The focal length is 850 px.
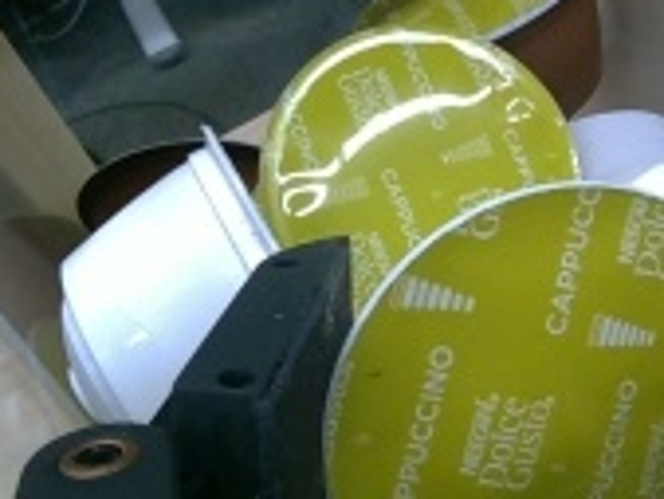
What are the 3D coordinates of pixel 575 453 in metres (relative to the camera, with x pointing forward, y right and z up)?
(0.078, 0.023, -0.019)

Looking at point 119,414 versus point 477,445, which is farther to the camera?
point 119,414

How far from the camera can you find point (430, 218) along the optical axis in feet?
0.439

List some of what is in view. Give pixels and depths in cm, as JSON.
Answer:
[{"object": "round yellow-green foil-lidded cappuccino capsule", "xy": [552, 406], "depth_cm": 7.7}]

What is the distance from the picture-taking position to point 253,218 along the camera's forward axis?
0.355 ft

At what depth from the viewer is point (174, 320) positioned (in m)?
0.111

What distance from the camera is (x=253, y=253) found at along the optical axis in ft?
0.346

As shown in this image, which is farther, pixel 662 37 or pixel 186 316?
pixel 662 37

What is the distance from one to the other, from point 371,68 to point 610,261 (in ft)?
0.242

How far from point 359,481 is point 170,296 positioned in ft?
0.145

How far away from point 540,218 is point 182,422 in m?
0.035

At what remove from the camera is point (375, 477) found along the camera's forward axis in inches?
3.01

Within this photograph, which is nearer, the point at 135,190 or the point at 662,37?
the point at 662,37

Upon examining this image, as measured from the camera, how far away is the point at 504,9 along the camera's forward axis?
0.487ft

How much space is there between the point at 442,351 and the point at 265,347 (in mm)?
16

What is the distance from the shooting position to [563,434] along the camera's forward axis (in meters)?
0.077

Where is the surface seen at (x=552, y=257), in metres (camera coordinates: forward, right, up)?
(0.075, 0.020, -0.001)

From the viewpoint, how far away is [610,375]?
77mm
